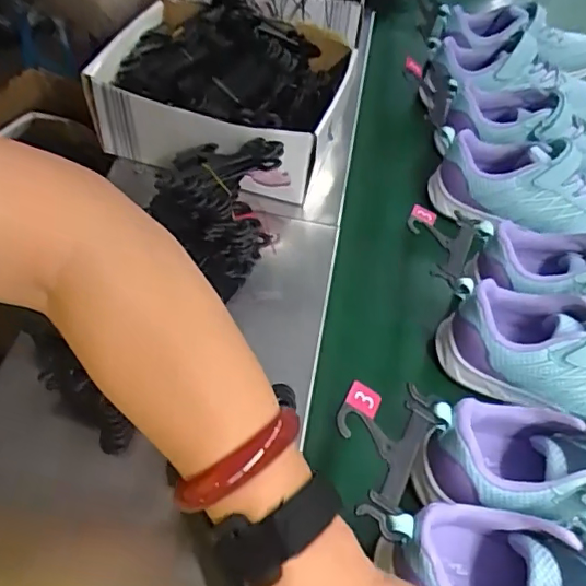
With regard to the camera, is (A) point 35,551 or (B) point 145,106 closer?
(A) point 35,551

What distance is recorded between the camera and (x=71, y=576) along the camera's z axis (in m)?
0.458

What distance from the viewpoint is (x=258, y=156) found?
20.52 inches

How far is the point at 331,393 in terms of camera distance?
2.397 ft

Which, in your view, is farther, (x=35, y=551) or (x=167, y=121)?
(x=167, y=121)

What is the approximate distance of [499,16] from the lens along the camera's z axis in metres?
0.798

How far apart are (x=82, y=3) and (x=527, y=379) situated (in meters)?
1.076

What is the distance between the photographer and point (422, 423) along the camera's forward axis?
421 millimetres

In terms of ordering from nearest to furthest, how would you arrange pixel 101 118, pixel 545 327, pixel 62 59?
1. pixel 545 327
2. pixel 101 118
3. pixel 62 59

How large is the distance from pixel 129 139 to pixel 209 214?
17.8 centimetres

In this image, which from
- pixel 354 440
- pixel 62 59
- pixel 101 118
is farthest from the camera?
pixel 62 59

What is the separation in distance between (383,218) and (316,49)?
203 mm

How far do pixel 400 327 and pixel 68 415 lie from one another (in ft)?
1.104

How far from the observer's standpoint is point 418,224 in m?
0.552

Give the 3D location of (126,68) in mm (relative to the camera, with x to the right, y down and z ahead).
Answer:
(-172, -232, 643)

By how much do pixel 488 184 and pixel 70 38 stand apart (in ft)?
3.622

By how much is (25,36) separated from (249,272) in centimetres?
117.5

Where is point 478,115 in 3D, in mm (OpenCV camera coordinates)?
(212, -203, 702)

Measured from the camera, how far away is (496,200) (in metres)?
0.646

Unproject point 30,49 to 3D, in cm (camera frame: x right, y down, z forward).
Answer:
(-60.8, -56.3, 144.9)

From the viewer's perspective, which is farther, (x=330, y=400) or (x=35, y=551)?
(x=330, y=400)

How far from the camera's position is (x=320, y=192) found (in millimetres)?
773

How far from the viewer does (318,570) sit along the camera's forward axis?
0.908 feet
